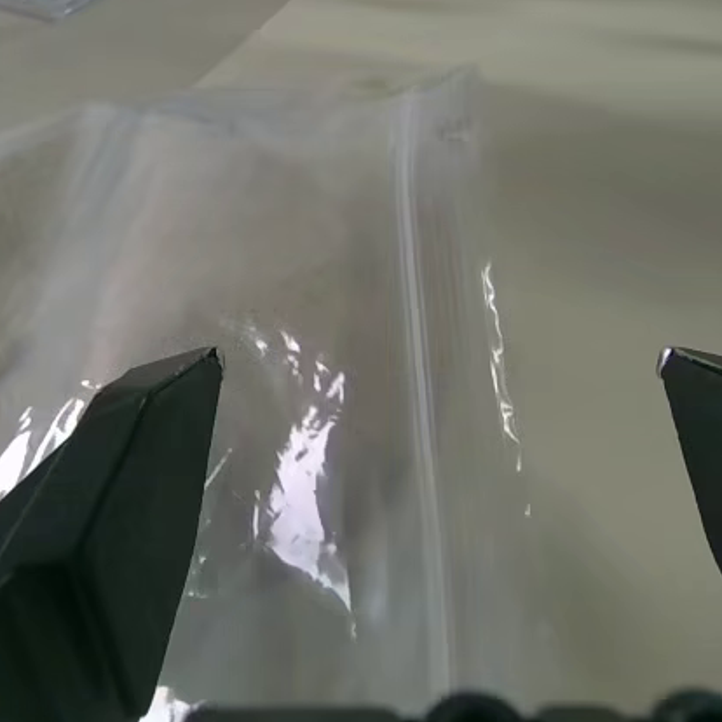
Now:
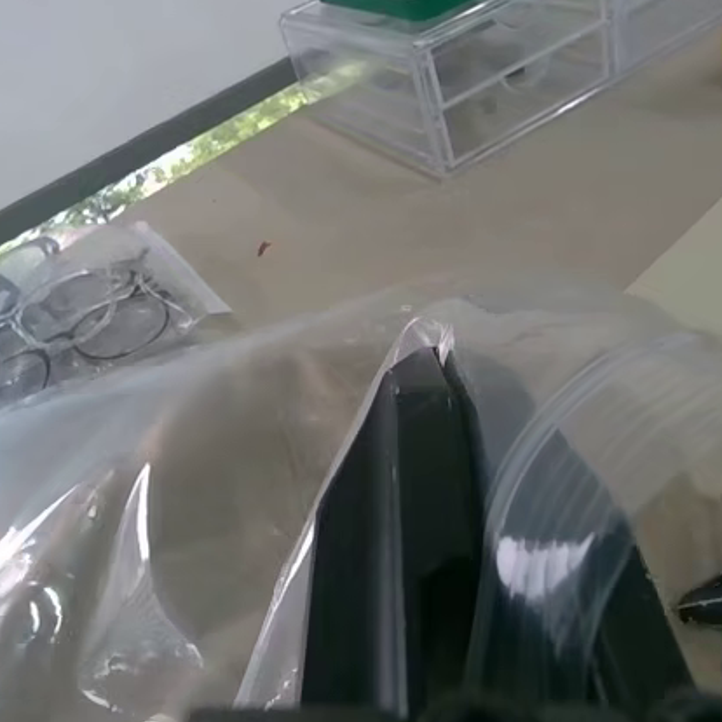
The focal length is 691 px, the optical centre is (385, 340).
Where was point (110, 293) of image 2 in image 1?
out of view
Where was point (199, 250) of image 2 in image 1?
out of view
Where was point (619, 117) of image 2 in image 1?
out of view
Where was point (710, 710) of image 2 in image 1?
on the gripper
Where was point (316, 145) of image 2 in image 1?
out of view
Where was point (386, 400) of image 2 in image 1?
on the gripper
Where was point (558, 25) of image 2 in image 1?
out of view
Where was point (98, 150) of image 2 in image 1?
out of view
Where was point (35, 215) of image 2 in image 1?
out of view
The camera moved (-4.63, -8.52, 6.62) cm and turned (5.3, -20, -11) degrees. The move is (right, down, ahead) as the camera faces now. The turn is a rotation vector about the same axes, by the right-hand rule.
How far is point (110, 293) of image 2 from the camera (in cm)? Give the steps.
Same point in image 1: out of view, so can't triangulate
Estimated depth ≈ 38.6 cm
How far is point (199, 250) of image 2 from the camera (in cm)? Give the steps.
Same point in image 1: out of view, so can't triangulate
Estimated depth ≈ 44.5 cm
